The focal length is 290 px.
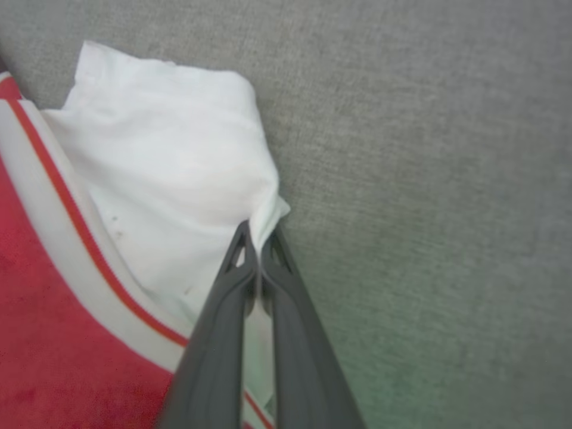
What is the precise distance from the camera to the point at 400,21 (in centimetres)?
11.5

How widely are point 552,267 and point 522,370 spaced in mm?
35

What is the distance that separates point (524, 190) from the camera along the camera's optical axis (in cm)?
10.5

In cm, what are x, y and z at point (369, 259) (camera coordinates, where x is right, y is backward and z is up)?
(2.8, -10.3, -1.5)

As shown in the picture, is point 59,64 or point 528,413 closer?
point 528,413

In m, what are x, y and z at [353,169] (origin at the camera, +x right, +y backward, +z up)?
(0.024, -0.107, 0.016)

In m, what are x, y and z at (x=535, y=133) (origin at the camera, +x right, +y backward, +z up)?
(0.087, -0.108, 0.028)

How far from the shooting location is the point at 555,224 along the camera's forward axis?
0.10 meters

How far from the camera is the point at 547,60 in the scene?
11.2cm

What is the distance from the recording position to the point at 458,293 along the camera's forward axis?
10.1 centimetres

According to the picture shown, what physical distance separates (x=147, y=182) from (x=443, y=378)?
0.399 ft

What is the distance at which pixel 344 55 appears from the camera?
0.11 m

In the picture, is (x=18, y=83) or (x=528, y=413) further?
(x=18, y=83)

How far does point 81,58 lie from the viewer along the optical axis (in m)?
0.11

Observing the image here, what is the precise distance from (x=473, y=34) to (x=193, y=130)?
0.11 m

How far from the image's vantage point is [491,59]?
112mm

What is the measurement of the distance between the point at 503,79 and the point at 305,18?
0.08m

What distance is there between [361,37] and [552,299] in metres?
0.11

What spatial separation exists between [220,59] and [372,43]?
0.06m

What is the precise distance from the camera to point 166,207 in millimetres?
103
